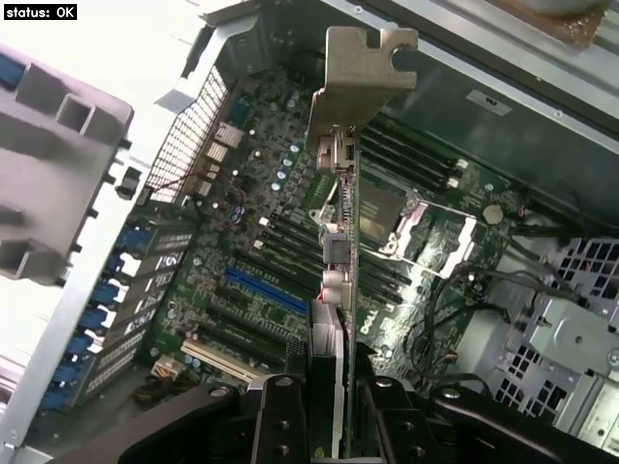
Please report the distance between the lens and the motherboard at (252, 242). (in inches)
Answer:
Depth: 14.8 inches.
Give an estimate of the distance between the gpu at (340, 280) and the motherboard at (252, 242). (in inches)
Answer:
I'd say 9.4 inches.
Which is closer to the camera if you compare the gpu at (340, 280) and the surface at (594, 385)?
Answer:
Pretty sure it's the gpu at (340, 280).
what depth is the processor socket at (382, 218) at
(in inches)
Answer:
That's 14.8 inches.
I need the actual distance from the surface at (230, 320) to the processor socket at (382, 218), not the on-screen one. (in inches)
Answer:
About 7.1 inches, straight-line.
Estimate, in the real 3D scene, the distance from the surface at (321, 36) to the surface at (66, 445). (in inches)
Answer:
That's roughly 13.0 inches.
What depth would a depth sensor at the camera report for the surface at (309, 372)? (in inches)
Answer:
4.9 inches or so.
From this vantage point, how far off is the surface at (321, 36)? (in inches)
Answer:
Looks like 11.0 inches.
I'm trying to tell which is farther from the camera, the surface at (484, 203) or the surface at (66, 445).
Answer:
The surface at (484, 203) sits farther back.
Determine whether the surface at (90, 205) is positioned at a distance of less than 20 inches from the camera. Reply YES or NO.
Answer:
YES
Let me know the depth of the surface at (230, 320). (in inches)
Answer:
14.7 inches.
